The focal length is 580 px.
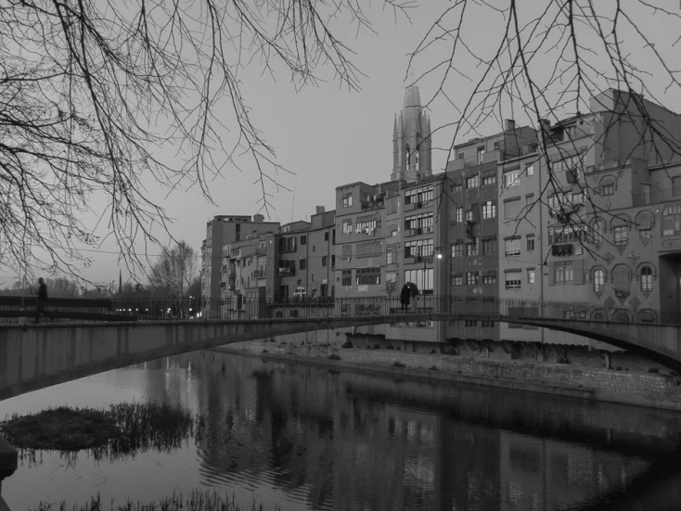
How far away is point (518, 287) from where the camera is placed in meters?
39.5

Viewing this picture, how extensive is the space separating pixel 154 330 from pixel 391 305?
32.2m

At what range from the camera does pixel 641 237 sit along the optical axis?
31.4 meters

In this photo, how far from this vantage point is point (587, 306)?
3383 cm

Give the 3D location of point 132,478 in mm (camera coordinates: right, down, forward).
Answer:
(-6504, 6954, 18038)

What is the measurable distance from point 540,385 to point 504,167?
50.6ft

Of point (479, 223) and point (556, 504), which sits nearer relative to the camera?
point (556, 504)

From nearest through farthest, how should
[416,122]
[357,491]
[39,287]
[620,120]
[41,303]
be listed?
1. [620,120]
2. [416,122]
3. [39,287]
4. [41,303]
5. [357,491]

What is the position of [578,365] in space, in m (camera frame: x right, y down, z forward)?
(13.72, 6.37, 33.63)

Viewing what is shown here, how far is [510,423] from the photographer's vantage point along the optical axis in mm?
27028

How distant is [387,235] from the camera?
5103cm

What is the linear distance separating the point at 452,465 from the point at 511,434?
5434 mm

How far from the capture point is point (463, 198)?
44296 millimetres

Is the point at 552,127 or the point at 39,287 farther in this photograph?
the point at 39,287

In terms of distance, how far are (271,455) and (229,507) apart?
5.91 meters

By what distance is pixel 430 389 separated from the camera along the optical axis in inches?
1447

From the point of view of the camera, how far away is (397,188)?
54654 mm

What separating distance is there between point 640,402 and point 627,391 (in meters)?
0.91

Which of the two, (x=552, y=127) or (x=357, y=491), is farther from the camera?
(x=357, y=491)

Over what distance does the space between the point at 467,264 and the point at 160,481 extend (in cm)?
3027

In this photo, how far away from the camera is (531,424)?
26.8m

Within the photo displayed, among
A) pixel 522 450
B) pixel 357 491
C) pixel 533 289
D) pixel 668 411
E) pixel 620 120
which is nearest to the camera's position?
pixel 620 120

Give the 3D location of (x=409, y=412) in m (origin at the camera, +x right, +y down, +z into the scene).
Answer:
(3.53, 8.03, 29.73)
